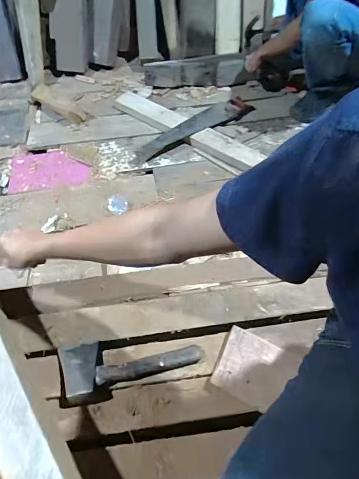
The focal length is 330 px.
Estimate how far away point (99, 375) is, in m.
0.63
